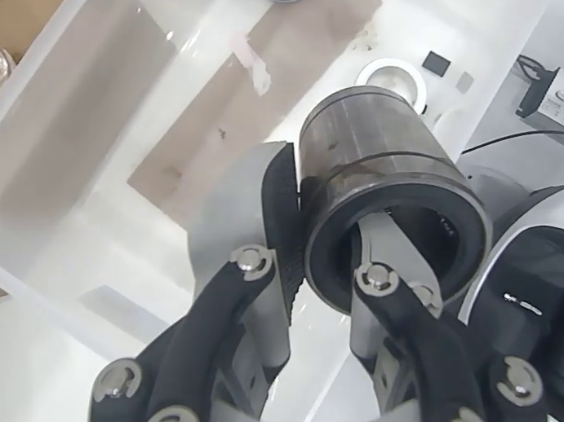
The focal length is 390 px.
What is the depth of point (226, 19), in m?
0.28
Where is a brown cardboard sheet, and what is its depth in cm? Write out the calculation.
Pixel: (299, 37)
Opposite edges: (222, 64), (283, 117)
Span in the image = sqrt((283 - 222)^2 + (117 - 64)^2) = 81 px
Actual span: about 5.9 cm
Distance = focal length * actual span / span in the image = 390 * 5.9 / 81 = 28.4 cm
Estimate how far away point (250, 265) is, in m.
0.09
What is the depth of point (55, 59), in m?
0.19
